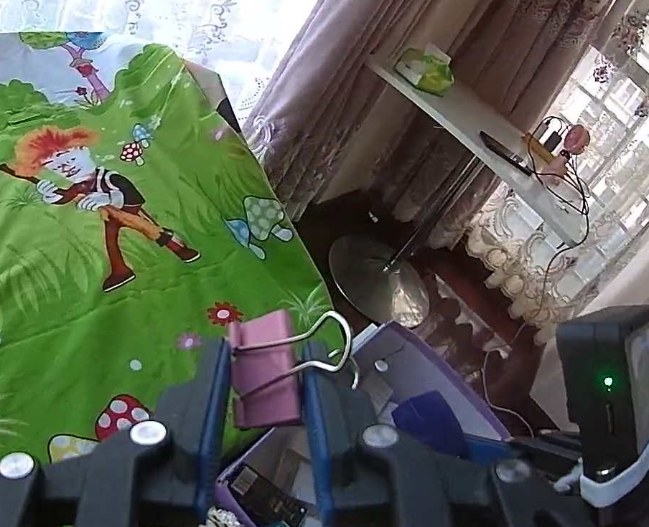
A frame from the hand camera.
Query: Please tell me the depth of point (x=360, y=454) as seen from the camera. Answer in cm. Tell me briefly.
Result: Looking through the camera, point (x=360, y=454) is about 8.0 centimeters away.
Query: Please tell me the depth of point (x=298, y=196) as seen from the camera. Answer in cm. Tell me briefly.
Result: Looking through the camera, point (x=298, y=196) is about 133.5 centimeters away.
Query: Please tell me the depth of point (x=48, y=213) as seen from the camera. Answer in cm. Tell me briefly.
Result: Looking through the camera, point (x=48, y=213) is about 38.5 centimeters away.
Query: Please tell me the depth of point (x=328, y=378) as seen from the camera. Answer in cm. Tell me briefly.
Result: Looking through the camera, point (x=328, y=378) is about 10.9 centimeters away.
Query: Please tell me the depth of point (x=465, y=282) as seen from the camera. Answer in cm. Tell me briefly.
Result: Looking through the camera, point (x=465, y=282) is about 187.7 centimeters away.
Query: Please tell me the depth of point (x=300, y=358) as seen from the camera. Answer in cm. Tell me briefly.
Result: Looking through the camera, point (x=300, y=358) is about 12.2 centimeters away.
